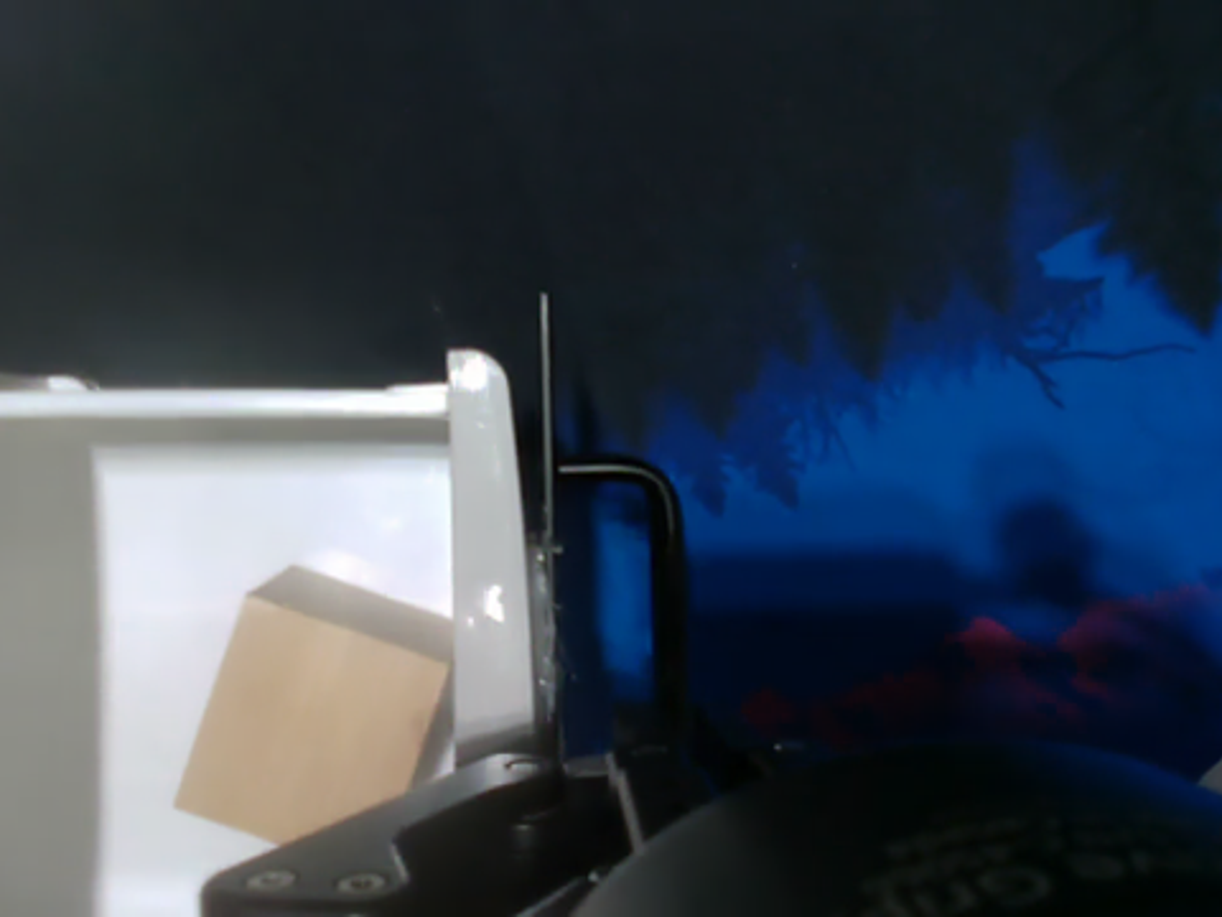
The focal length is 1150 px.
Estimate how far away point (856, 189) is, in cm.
38.9
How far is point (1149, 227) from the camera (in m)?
0.384
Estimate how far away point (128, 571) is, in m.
0.303
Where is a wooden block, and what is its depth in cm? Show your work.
Pixel: (322, 737)
Opposite edges: (218, 681), (437, 756)
Apparent span = sqrt((437 - 218)**2 + (756 - 681)**2) = 231 px
True span ~ 5.1 cm
Depth = focal length * true span / apparent span = 1150 * 5.1 / 231 = 25.4 cm
